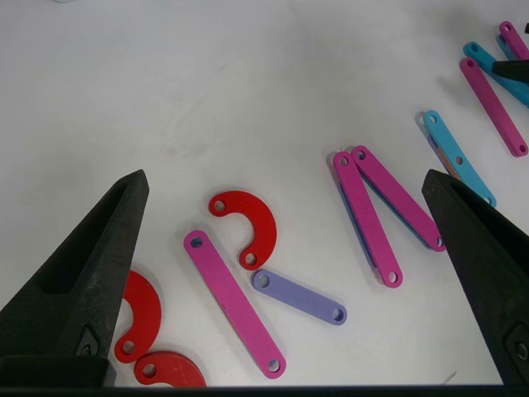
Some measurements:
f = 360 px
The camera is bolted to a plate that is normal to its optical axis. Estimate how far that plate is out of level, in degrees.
~19°.
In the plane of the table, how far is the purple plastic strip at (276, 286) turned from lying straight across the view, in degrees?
~23°.
